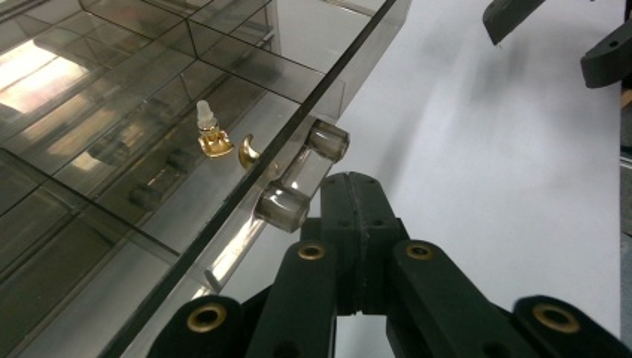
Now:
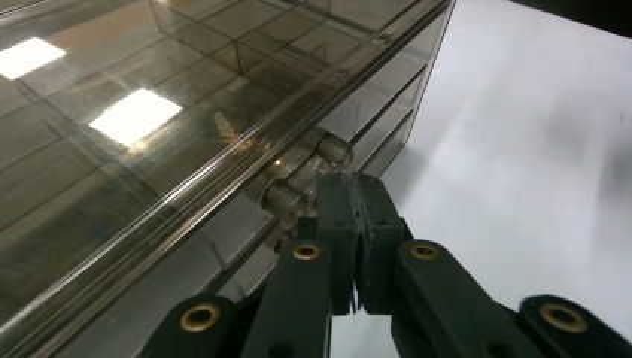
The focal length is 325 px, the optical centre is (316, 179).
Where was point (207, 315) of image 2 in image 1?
on the gripper
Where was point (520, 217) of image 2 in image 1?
[387, 126]
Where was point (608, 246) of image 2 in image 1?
[464, 142]
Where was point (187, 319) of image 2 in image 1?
on the gripper
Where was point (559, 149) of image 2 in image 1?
[430, 67]
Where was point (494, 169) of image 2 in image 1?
[366, 89]
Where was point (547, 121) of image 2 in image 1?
[422, 45]
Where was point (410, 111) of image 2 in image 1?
[268, 36]
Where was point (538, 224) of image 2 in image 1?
[403, 131]
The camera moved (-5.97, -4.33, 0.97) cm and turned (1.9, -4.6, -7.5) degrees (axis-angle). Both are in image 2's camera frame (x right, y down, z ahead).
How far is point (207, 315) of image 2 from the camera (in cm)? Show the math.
Same point in image 1: it moves with the camera, so can't triangulate
Depth by eye ≈ 5.8 cm
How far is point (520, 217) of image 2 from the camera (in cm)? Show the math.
Same point in image 1: (387, 126)
Lens distortion: small
With the camera's turn undone = (387, 126) rotated by (-1.9, 4.6, 7.5) degrees = (420, 148)
Shift in x = 420 − 520 = -100 px
Pixels from centre = 420 − 316 = 104 px
Depth = (focal length × move right − pixels from centre × move ahead) / shift = (325 × (-5.97) − 104 × 0.97) / (-100) = (-1940.25 − 100.88) / (-100) = -2041.13 / (-100) = 20.4 cm
